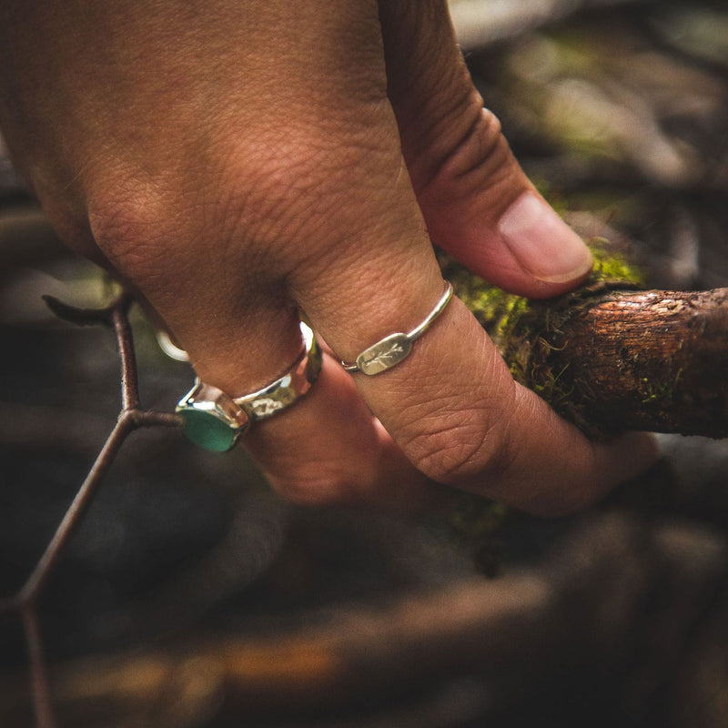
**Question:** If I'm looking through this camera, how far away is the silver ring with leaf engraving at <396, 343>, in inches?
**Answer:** 5.2 in

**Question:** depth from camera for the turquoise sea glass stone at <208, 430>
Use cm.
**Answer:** 14.7 cm

